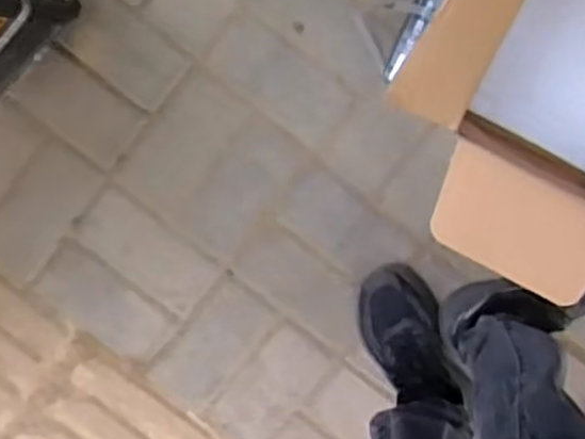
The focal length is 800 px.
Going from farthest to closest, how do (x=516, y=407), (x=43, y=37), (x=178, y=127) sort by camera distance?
(x=178, y=127), (x=43, y=37), (x=516, y=407)

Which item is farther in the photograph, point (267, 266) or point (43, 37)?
point (267, 266)

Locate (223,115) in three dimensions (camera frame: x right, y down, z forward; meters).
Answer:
(-0.088, -0.137, 1.076)

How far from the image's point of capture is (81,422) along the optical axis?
1.197m

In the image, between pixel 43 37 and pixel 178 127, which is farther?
pixel 178 127

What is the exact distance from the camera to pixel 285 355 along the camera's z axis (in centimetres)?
112.5

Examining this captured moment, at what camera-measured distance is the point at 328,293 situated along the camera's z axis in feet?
3.601

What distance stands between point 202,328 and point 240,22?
1.366 ft

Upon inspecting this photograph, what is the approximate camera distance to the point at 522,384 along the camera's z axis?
0.793m

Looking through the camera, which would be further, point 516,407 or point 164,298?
point 164,298

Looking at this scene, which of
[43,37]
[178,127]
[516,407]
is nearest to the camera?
[516,407]

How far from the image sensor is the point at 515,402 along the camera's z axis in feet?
2.511

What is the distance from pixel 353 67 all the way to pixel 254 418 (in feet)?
1.660

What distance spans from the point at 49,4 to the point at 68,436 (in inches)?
24.14

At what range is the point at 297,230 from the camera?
3.563ft

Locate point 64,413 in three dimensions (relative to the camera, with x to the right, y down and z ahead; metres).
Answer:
(-0.310, 0.269, 1.197)

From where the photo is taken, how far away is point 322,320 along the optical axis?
1108 millimetres

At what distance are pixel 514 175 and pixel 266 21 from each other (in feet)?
1.683

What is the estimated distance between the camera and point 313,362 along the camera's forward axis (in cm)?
112.3

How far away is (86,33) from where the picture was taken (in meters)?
1.080

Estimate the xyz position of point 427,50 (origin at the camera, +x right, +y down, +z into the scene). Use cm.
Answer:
(9.7, -12.2, 56.5)

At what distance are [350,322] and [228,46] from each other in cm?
39.9

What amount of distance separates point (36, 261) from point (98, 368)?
16.9cm
